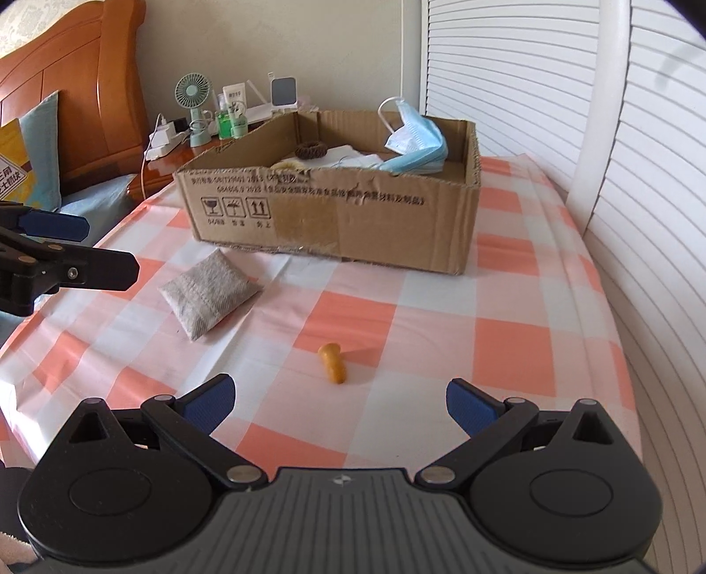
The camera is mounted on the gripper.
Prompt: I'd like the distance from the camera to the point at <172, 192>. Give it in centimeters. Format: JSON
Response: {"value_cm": 39.4}

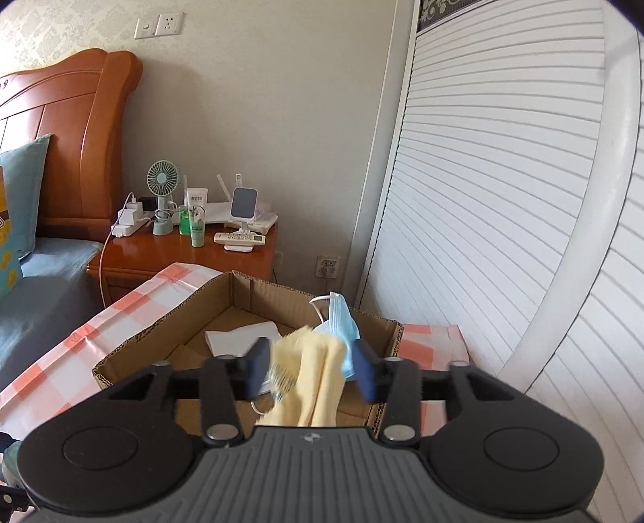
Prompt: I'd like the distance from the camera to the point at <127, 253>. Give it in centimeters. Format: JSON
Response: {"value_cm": 67.2}

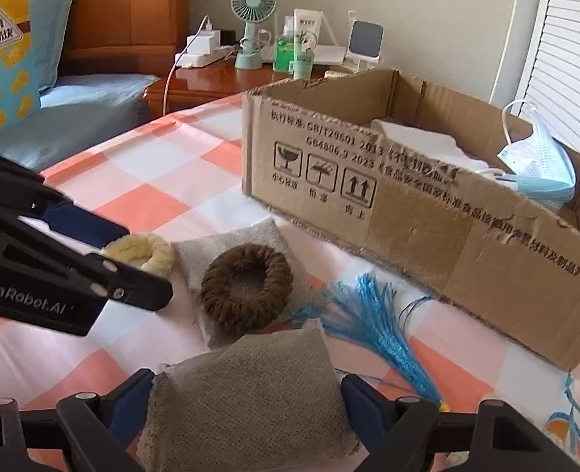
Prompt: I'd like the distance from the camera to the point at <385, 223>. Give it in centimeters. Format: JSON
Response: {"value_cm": 21.4}

